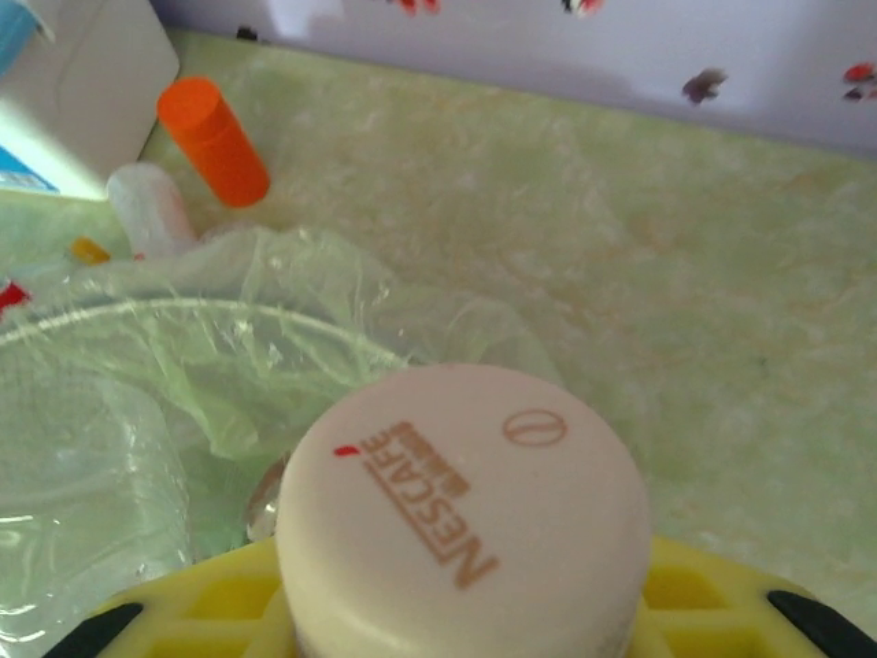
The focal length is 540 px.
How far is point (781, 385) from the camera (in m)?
0.41
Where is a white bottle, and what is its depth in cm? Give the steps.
Position in the image: (463, 507)
Opposite edges: (278, 511), (647, 511)
Size in the image = 647 - 278 = 369 px
True size ≈ 3.9 cm
Distance = focal length × true size / size in the image = 540 × 3.9 / 369 = 5.7 cm
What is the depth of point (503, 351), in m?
0.13
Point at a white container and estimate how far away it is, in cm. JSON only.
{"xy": [87, 65], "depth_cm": 43.7}
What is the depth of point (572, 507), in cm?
5.4
